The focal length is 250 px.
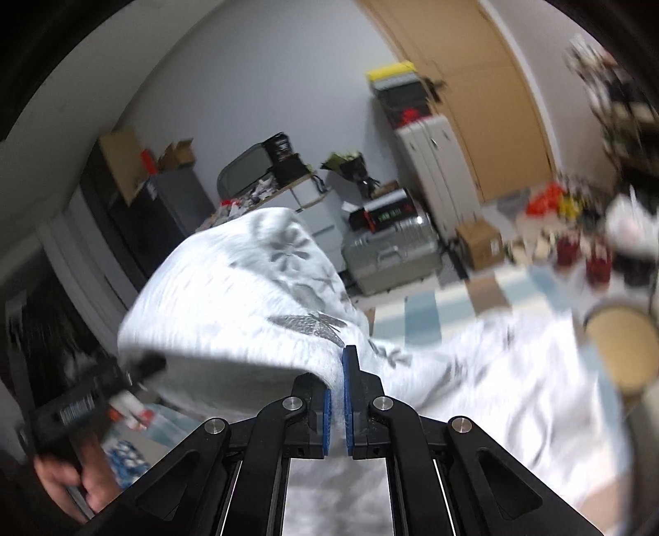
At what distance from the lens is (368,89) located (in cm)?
129.0

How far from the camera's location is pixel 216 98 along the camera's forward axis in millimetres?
1399

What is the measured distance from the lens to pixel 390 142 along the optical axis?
4.824ft

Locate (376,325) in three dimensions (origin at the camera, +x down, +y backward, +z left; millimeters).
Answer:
(72, -445, -69)

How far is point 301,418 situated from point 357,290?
4.484 ft

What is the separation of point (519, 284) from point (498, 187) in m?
1.58

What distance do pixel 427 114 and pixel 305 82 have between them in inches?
34.60

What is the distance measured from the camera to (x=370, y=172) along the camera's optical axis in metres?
1.60

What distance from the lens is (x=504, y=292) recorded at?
35.1 cm

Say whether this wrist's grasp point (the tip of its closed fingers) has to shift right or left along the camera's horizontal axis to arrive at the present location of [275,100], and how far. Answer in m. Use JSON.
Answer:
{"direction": "left", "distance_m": 0.436}

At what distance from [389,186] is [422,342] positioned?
1289 millimetres

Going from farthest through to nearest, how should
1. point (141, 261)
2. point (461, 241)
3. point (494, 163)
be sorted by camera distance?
point (141, 261) > point (494, 163) > point (461, 241)

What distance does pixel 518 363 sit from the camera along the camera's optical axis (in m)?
0.23

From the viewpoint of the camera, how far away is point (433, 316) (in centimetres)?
39.5

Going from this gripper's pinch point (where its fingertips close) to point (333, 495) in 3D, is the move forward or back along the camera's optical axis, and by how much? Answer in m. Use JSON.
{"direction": "forward", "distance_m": 0.065}

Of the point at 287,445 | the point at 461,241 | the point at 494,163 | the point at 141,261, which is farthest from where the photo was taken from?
the point at 141,261

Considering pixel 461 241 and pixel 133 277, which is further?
pixel 133 277

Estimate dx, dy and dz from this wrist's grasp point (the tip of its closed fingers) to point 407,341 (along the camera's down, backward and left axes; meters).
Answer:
(0.051, -0.248, -0.107)

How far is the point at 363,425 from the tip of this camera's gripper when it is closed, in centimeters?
5.4

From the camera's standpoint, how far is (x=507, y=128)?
3.999 feet

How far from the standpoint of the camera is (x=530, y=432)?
0.523 feet

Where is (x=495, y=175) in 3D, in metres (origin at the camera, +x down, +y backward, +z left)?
(-0.780, -1.434, -1.123)

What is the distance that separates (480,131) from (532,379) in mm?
1756

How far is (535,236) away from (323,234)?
117.2 cm

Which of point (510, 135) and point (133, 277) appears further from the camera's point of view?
point (133, 277)

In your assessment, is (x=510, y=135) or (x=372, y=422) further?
(x=510, y=135)

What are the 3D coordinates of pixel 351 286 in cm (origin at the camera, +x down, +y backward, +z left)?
(0.7, -151.2, -8.4)
